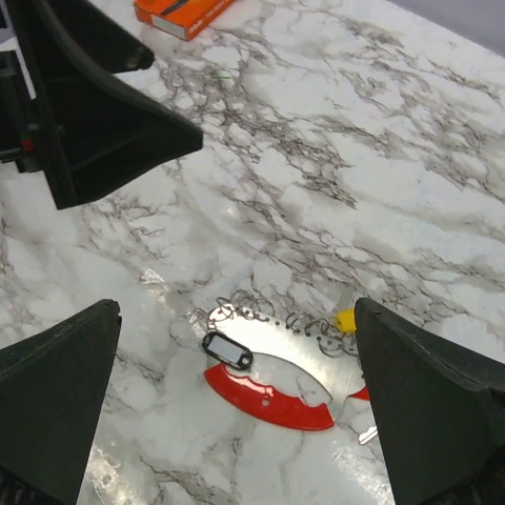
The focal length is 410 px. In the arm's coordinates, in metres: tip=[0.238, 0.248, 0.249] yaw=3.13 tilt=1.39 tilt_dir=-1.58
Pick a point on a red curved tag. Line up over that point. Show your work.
Red curved tag: at (259, 400)
Spot straight below the gripper: (253, 414)
Offset right in the picture ≈ 0.006 m
Offset up in the picture ≈ 0.011 m
Picture right, in the arm's axes = (cos(yaw), sin(yaw)) = (cos(3.13), sin(3.13)) = (-1.000, 0.012)
Picture up, in the arm's axes = (-sin(yaw), cos(yaw)) = (-0.012, -1.000)
Move = offset right * picture right + offset up * picture up = 0.006 * (-1.000, 0.012) + 0.011 * (-0.012, -1.000) = (-0.006, -0.011) m
Goal = tip + move = (0.238, 0.248) + (-0.006, -0.011) = (0.232, 0.237) m
Distance to move = sqrt((-0.006)^2 + (-0.011)^2) = 0.013 m
Lined up to begin with (within 0.02 m)? 0.013 < 0.02, so yes
